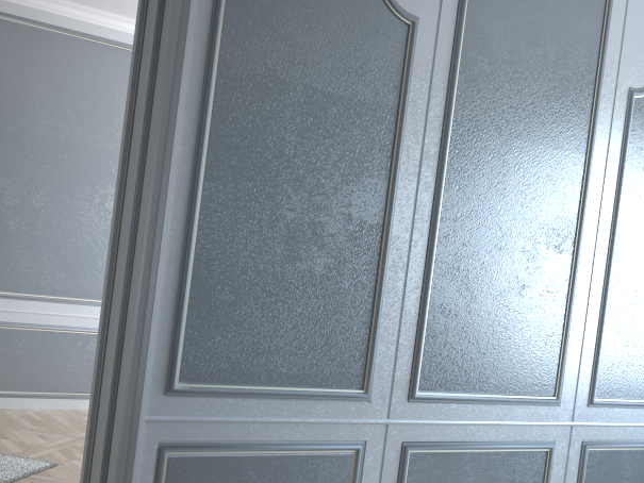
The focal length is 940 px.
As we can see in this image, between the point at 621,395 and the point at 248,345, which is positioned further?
the point at 621,395

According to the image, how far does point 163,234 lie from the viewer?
304 centimetres

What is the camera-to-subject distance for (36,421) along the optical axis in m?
6.09

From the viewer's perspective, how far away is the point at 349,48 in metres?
3.39

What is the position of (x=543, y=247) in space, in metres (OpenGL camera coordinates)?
(0.94, -0.02, -3.96)

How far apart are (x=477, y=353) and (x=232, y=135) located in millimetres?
1375

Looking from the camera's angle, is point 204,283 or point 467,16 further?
point 467,16

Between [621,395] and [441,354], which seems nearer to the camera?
[441,354]

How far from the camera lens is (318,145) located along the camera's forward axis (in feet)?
11.0

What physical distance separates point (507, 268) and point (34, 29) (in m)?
3.98

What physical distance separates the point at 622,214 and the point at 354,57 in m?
1.57

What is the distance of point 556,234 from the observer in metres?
3.99

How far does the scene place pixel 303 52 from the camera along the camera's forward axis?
3293 mm

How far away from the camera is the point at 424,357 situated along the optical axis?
143 inches

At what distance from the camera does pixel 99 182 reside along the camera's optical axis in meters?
6.68

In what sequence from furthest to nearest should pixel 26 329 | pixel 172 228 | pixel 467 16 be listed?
pixel 26 329, pixel 467 16, pixel 172 228

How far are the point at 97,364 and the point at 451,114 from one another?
160cm

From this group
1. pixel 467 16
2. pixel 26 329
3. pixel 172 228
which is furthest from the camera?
pixel 26 329

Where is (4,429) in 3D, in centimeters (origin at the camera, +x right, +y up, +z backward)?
(-191, -114, -575)

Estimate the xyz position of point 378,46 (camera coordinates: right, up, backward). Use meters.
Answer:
(0.21, 0.71, -3.46)

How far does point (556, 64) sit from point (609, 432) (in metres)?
1.68

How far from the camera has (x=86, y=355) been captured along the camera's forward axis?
263 inches

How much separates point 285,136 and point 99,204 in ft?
12.1
